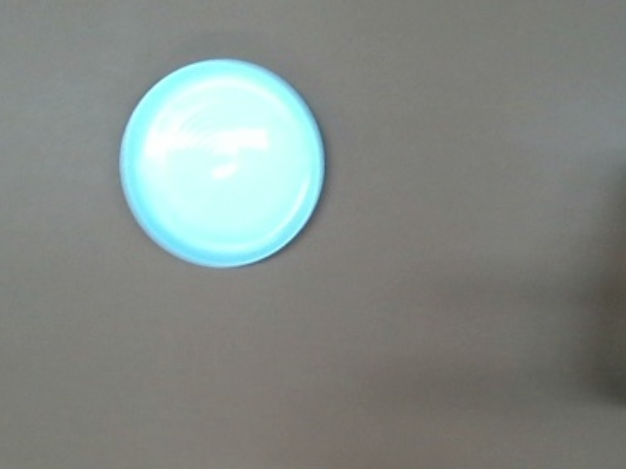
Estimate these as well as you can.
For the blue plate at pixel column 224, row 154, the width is 185 mm.
